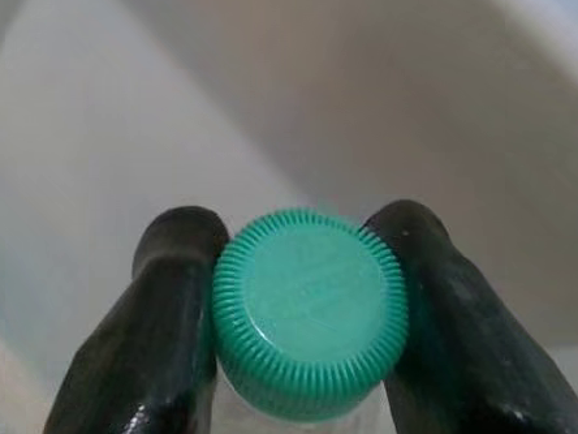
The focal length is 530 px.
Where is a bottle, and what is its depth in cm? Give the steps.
Location: (310, 313)
Edges: (222, 367), (389, 372)
Size in pixels = sqrt((389 - 222)**2 + (372 - 367)**2) = 167 px
True size ~ 2.3 cm
Distance from the camera = focal length * true size / size in pixels = 530 * 2.3 / 167 = 7.3 cm
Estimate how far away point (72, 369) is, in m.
0.06
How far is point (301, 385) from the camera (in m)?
0.07
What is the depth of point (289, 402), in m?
0.07
